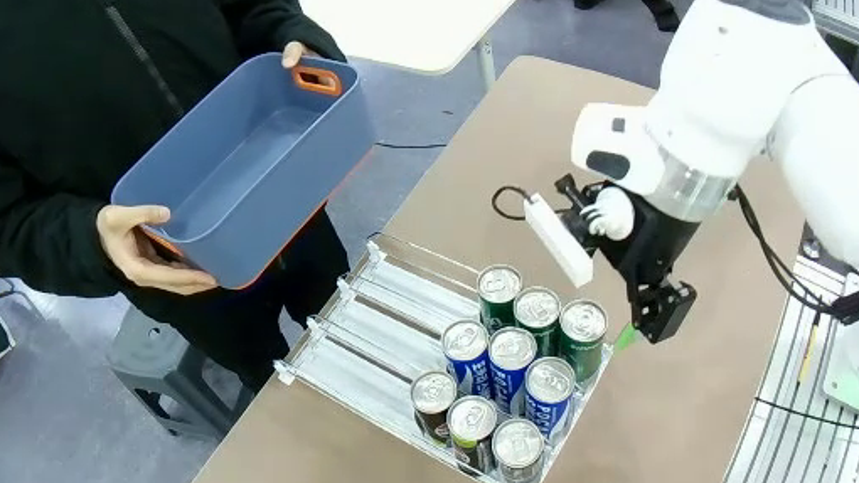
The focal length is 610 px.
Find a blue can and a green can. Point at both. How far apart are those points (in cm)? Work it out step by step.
Blue can: at (467, 339), depth ≈ 64.4 cm
Green can: at (583, 322), depth ≈ 61.2 cm
Gap in the image plane ≈ 12.3 cm
Depth gap = 64.4 − 61.2 = 3.2 cm
Straight-line distance = √(gap in the image plane² + depth gap²) = √(12.3² + 3.2²) = 12.7 cm
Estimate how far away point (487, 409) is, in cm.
61.3
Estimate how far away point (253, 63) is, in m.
0.699
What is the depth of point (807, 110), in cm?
29.0
